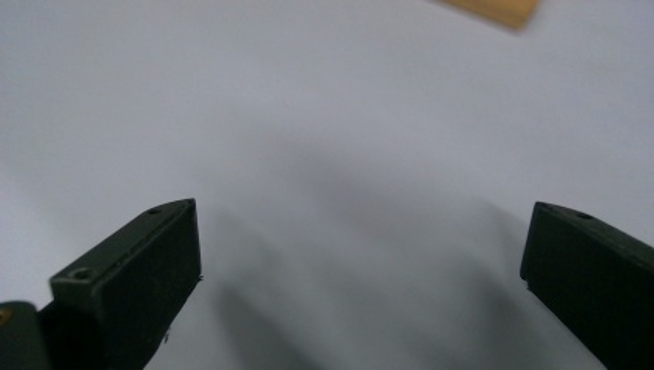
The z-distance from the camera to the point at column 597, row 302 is 6.8 cm.
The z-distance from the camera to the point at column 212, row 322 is 11.7 cm.
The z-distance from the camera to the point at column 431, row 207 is 12.7 cm.
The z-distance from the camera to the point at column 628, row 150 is 12.8 cm.
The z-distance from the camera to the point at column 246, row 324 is 11.6 cm.
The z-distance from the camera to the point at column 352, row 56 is 15.9 cm.
